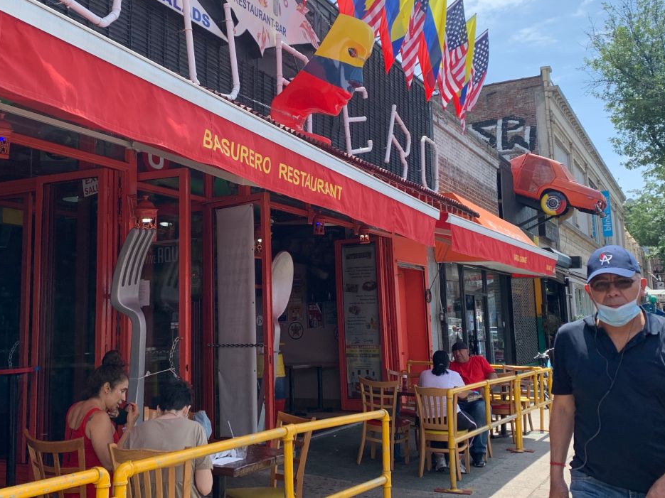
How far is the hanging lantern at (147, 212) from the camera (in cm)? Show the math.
Endpoints: (146, 195), (146, 228)
Real size: about 27.8 cm
Size in pixels = 228 - 195 = 33 px
Focal length: about 720 px
Depth = focal length * real size / size in pixels = 720 * 27.8 / 33 = 606.5 cm
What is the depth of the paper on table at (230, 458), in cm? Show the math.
Endpoints: (211, 461), (246, 452)
Real size: about 23.7 cm
Size in pixels = sqrt((246 - 211)^2 + (461 - 452)^2) = 36 px
Depth = focal length * real size / size in pixels = 720 * 23.7 / 36 = 474.0 cm
